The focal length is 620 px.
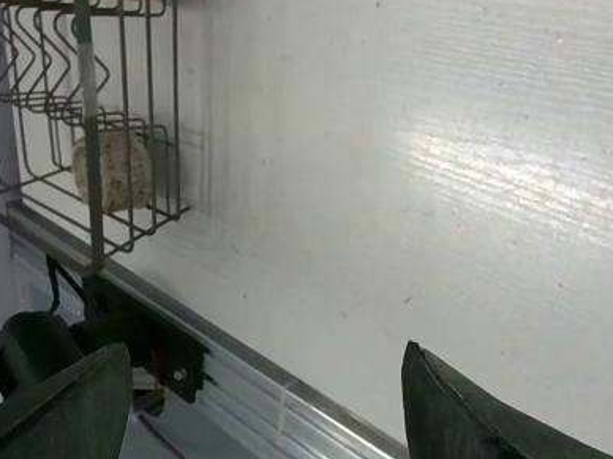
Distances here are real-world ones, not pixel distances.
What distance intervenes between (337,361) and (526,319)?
0.516ft

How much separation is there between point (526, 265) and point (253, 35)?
0.794 ft

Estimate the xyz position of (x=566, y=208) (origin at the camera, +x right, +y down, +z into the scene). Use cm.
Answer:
(13.3, -1.0, 32.2)

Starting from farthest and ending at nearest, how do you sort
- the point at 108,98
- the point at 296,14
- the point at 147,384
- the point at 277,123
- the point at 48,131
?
the point at 48,131
the point at 147,384
the point at 108,98
the point at 277,123
the point at 296,14

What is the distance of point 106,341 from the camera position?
0.58 metres

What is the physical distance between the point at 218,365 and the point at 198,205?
149 millimetres

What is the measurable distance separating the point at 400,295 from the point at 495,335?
0.07 metres

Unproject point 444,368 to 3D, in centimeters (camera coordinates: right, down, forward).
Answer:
(2.8, 2.8, 12.3)

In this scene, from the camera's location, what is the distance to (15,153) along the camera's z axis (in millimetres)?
777

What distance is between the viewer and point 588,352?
32.8 centimetres

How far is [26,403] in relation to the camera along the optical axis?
101mm

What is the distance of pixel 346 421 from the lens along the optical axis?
467mm

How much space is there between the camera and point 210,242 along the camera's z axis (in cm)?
52.9

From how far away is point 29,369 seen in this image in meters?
0.52

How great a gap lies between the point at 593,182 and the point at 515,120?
50mm

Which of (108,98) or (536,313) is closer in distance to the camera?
(536,313)

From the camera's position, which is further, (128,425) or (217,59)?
(128,425)

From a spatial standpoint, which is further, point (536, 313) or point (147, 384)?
point (147, 384)

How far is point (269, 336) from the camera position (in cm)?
50.6

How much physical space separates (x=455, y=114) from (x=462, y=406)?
0.904 ft

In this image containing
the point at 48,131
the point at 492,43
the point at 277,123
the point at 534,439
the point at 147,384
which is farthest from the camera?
the point at 48,131

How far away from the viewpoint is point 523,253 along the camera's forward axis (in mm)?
342

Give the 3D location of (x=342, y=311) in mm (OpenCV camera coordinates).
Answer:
(25, 60, 444)
